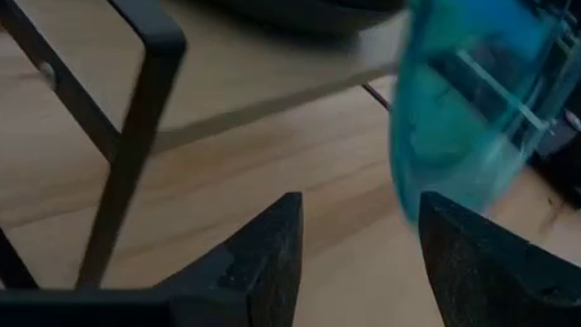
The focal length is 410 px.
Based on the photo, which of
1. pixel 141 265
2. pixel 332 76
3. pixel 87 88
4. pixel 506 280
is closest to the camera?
pixel 506 280

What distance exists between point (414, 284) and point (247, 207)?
152mm

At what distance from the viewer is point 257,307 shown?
6.3cm

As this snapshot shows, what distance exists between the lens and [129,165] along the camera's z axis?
12.0cm

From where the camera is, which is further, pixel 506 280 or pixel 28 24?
pixel 28 24

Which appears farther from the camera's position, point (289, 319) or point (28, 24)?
point (28, 24)

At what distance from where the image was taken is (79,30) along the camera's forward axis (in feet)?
0.441

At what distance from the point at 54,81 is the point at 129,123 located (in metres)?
0.036

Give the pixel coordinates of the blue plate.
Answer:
(478, 59)

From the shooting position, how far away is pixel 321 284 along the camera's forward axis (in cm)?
29.9

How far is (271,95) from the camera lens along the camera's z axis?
0.160 meters

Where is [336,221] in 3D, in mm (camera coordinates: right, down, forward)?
(39, 48, 347)

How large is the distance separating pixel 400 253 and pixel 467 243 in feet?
0.961

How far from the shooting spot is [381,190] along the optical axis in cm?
39.9

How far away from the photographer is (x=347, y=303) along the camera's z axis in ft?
0.980

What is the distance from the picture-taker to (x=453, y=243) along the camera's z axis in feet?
0.267

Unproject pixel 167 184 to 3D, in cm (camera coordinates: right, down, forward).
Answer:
(-8.4, 1.4, 29.8)

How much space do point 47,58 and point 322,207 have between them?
25.3cm
